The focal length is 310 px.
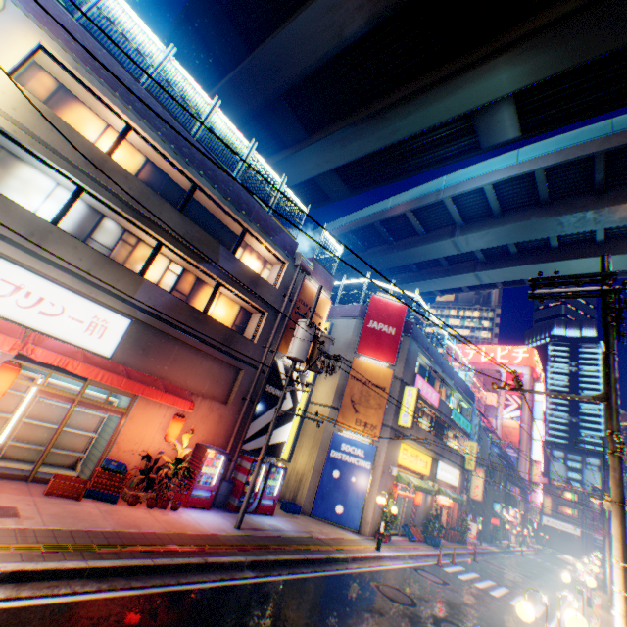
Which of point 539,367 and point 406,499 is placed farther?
point 539,367

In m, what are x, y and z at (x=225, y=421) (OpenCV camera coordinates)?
(-3.77, 4.65, 13.47)

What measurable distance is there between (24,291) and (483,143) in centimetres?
2671

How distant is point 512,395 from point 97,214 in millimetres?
66763

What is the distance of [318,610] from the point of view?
25.4 feet

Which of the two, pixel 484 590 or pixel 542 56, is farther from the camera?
pixel 542 56

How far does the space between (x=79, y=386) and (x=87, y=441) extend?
2.02 m

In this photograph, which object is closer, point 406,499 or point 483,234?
point 406,499

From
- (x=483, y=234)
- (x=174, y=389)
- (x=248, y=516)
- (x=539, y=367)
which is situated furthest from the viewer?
(x=539, y=367)

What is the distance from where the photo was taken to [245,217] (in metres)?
14.5

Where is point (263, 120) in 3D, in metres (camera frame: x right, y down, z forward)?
(-4.21, -16.07, 26.17)

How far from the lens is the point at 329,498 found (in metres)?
16.9

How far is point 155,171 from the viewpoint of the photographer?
1253cm

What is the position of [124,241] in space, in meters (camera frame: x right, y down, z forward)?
(-7.01, -2.68, 11.66)

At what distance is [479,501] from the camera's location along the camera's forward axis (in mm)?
36562

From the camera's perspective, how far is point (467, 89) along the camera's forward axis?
18.2m

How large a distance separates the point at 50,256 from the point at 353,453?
16289mm

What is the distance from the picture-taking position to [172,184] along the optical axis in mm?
13086

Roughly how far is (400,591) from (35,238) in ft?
53.5

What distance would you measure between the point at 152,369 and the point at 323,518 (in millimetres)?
11928

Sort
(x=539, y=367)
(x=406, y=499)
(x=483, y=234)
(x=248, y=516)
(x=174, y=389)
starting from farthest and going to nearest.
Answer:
1. (x=539, y=367)
2. (x=483, y=234)
3. (x=406, y=499)
4. (x=248, y=516)
5. (x=174, y=389)

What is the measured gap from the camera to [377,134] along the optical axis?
73.5 ft

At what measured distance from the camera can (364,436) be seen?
61.2ft
